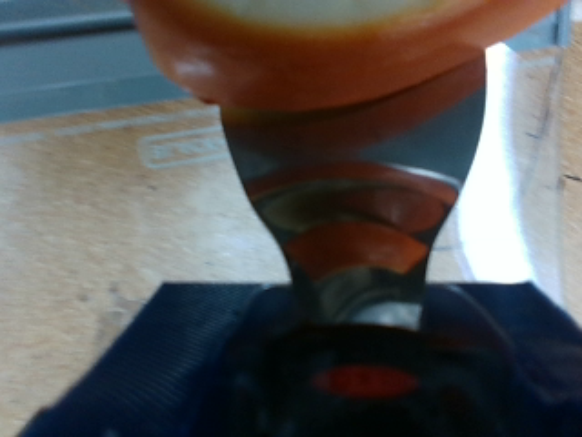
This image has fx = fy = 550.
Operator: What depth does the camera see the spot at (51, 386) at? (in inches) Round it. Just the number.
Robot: 10
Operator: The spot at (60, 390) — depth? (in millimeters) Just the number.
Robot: 258
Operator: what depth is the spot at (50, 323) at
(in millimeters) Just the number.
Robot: 251
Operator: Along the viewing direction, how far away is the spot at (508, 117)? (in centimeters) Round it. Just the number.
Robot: 30
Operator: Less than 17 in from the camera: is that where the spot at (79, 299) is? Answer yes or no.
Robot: Yes.
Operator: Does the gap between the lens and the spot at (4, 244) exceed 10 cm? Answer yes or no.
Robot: Yes.
